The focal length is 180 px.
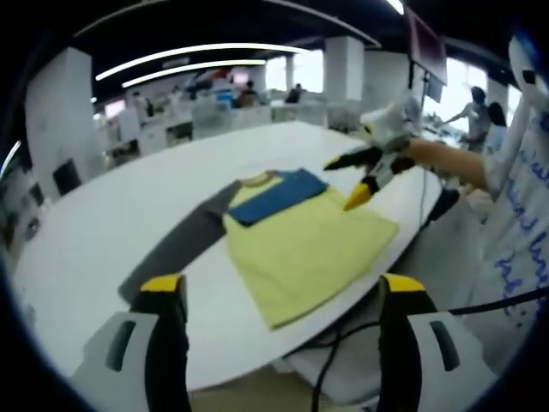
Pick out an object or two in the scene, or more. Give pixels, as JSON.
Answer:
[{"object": "white table", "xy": [103, 232]}]

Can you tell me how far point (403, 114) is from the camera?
236mm

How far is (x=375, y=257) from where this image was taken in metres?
0.326

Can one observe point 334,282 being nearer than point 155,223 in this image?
Yes

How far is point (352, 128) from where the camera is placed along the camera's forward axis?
10.904ft

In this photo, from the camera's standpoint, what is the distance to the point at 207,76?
5.024m

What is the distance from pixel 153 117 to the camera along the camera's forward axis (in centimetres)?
436.4

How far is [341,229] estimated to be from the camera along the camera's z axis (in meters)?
0.398

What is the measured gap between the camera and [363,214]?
1.439ft

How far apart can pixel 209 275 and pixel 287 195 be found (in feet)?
0.980

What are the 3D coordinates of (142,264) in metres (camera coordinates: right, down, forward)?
(-0.303, 0.140, 0.297)

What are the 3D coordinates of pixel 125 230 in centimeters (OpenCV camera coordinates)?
(-44.4, 8.5, 37.6)

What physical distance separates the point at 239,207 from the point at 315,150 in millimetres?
519

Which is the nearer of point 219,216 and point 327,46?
point 219,216

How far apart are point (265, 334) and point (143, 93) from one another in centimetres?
725.8

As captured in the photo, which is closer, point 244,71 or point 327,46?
point 327,46

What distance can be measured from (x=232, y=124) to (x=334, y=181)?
2.147m

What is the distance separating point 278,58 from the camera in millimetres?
5294
